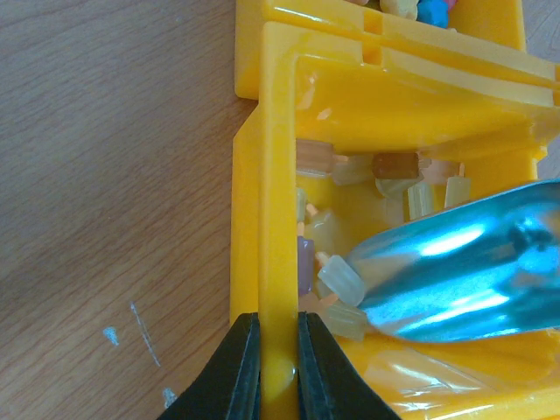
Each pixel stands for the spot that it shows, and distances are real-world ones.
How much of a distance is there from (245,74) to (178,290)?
101 millimetres

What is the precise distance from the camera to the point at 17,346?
0.423 feet

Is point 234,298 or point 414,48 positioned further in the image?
point 234,298

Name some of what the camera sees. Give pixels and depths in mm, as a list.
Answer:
- yellow bin (276, 175): 92 mm

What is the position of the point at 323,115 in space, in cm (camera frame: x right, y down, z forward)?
(1.9, -4.0, 14.0)

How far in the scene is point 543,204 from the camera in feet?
0.444

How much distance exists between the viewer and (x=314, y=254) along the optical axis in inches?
6.52

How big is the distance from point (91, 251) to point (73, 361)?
0.044 meters

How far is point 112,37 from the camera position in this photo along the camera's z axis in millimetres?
153

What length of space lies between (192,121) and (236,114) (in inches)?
0.87

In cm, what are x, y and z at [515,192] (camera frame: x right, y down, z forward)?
(9.7, -0.8, 13.8)

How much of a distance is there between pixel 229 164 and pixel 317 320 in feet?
0.332

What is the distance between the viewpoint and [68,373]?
0.439 feet

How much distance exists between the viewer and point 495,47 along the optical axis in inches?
4.85

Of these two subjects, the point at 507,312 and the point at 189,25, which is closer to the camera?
the point at 507,312

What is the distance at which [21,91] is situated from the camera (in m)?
0.138

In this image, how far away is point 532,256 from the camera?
13.6 cm

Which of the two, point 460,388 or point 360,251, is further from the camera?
point 360,251
